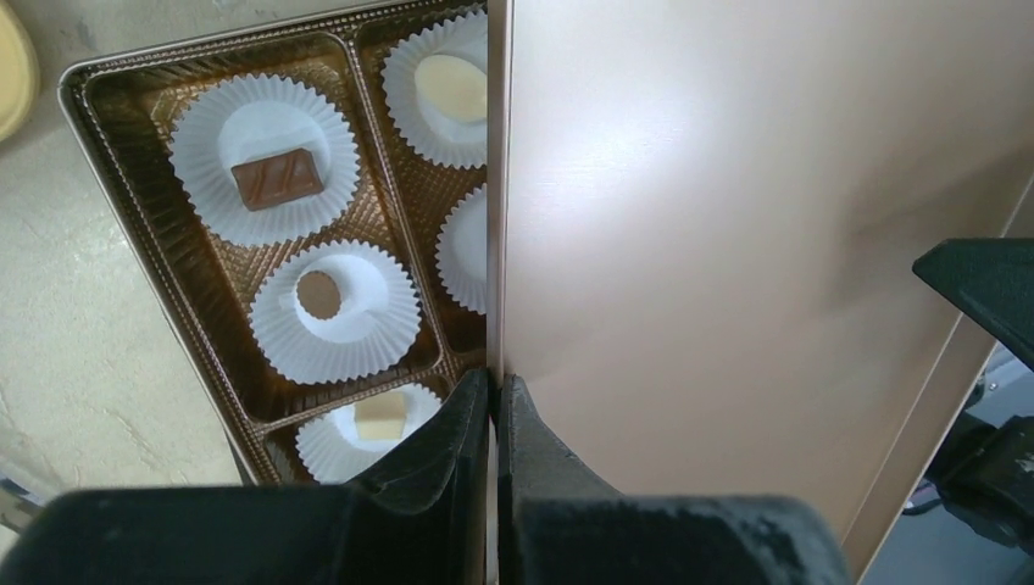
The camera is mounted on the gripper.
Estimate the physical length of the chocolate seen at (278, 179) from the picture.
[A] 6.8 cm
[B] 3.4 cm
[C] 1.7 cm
B
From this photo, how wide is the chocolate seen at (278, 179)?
2.0 cm
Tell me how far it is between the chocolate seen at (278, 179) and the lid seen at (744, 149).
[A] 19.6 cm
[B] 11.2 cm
A
